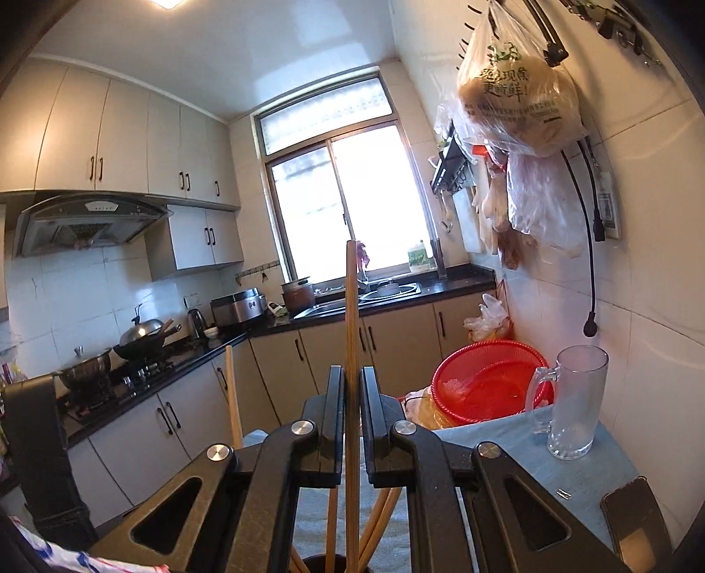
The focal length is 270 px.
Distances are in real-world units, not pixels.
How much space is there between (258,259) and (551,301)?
193.0cm

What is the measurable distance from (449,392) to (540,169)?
2.100 ft

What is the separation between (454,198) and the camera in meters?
1.435

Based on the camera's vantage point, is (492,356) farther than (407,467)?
Yes

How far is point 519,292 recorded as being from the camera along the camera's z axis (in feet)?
2.837

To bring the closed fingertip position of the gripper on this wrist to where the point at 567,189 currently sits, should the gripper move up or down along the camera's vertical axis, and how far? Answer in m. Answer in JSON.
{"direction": "up", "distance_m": 0.265}

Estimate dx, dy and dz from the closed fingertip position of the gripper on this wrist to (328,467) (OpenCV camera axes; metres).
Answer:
(-0.006, 0.010, -0.063)

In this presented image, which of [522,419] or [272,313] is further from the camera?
[272,313]

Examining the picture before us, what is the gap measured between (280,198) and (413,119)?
1.201 meters

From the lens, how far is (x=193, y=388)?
3.441ft

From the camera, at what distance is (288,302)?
1819mm

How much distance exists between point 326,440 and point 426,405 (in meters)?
0.709

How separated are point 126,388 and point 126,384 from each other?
0.078 feet

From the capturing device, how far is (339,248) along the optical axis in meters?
1.957

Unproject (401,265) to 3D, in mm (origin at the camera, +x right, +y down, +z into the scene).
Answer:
(378, -273, 1857)

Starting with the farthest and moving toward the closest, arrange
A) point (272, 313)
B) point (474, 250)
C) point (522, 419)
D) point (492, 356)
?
point (272, 313) > point (474, 250) > point (492, 356) > point (522, 419)

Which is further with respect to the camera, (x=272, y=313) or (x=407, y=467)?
(x=272, y=313)

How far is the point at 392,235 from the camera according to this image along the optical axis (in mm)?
1838

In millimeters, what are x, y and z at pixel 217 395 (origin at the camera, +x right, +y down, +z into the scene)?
(-648, 452, 1188)

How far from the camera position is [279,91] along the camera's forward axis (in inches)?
64.53

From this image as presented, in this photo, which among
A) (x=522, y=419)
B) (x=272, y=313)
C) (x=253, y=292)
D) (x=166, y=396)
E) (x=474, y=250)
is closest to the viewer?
(x=522, y=419)

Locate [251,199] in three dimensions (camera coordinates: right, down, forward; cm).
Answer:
(-75.9, -83.7, 193.5)

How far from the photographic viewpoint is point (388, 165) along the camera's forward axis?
5.737ft

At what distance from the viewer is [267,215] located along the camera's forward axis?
6.358ft

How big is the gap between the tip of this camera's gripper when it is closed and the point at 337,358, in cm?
133.5

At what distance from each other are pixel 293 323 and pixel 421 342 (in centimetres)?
69.1

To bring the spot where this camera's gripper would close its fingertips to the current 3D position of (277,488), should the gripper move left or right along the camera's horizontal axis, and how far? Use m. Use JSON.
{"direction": "left", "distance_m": 0.018}
